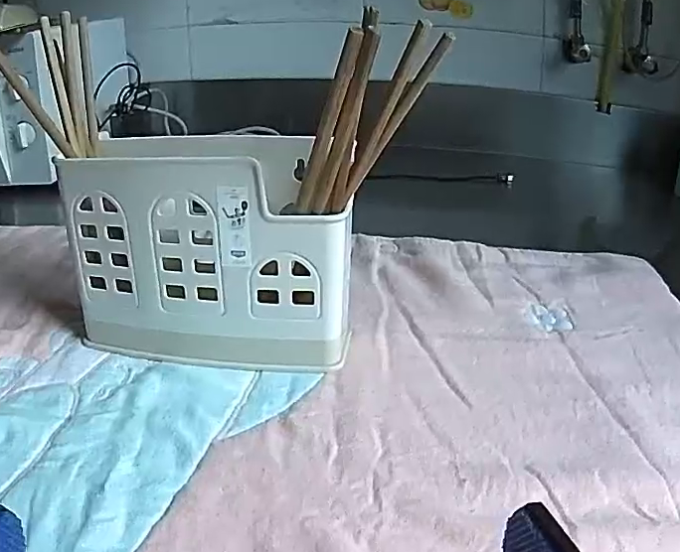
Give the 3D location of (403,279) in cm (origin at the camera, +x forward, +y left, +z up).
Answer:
(53.4, -5.5, -0.3)

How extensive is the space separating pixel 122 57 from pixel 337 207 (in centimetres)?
84.2

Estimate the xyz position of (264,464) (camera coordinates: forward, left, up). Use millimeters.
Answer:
(316, 39, -101)

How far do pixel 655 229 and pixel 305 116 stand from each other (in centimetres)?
64.6

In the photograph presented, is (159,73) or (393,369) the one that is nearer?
(393,369)

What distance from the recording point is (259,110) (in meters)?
1.118

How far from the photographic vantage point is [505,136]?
1.088 m

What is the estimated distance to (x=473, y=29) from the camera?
1.033m

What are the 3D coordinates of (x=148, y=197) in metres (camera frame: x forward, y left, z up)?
(0.362, 0.116, 0.050)

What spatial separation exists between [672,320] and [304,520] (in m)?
0.378

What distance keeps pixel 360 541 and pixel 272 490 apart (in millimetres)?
55

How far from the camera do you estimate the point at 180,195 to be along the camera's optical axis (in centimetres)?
35.8

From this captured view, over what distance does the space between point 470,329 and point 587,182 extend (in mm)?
623

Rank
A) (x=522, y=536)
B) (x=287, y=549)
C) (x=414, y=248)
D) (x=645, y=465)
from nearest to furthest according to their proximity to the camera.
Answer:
(x=522, y=536)
(x=287, y=549)
(x=645, y=465)
(x=414, y=248)

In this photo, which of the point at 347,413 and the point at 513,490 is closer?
the point at 513,490

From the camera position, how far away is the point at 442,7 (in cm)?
102.4

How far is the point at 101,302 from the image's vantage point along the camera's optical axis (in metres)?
0.404

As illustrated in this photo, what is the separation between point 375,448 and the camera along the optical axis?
0.330 m

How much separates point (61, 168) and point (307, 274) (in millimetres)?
176

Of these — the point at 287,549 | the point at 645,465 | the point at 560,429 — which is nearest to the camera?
the point at 287,549

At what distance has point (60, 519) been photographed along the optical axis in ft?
0.875

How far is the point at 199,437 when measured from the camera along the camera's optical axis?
1.094 ft

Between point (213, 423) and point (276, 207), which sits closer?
point (213, 423)
